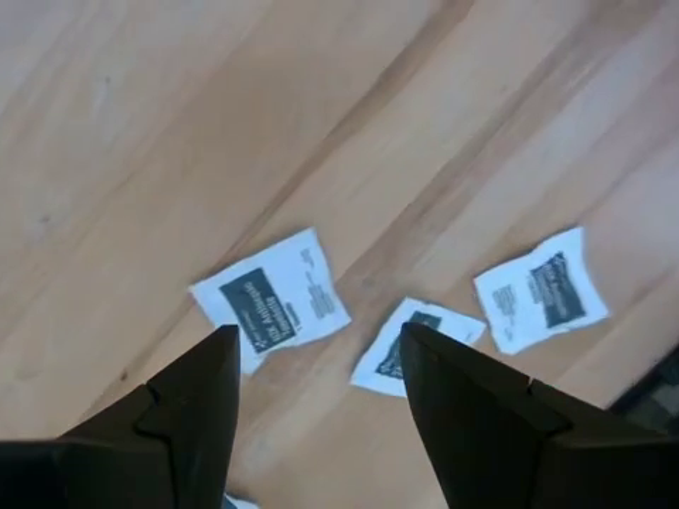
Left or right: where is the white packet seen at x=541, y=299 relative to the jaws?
Right, I think.
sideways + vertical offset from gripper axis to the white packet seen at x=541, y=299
Move 11.8 centimeters to the right and 3.8 centimeters down.
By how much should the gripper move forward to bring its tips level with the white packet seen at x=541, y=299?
About 10.4 centimeters, forward only.
